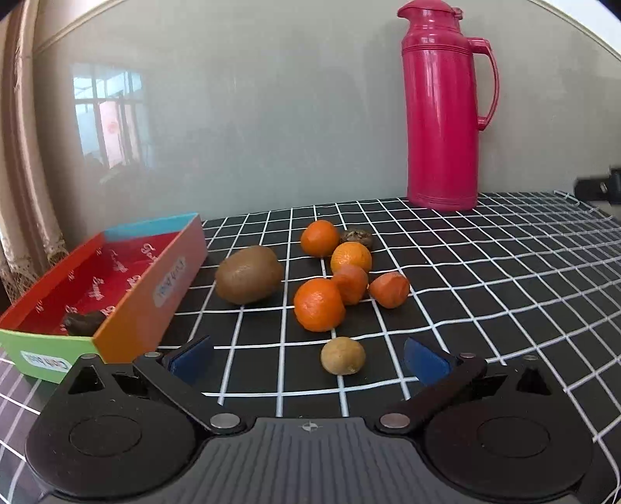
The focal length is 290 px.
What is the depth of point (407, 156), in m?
0.483
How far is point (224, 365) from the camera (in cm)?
20.1
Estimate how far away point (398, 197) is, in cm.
52.5
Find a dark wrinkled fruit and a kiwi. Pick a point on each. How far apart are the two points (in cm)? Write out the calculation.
Dark wrinkled fruit: at (78, 324), depth ≈ 19.2 cm
Kiwi: at (247, 277), depth ≈ 24.8 cm
Difference across the image ≈ 15.6 cm
Depth difference = 24.8 - 19.2 = 5.6 cm
Straight-line distance = sqrt(difference across the image^2 + depth difference^2) = sqrt(15.6^2 + 5.6^2) = 16.6 cm
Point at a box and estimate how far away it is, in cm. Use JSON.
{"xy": [158, 261], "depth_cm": 23.3}
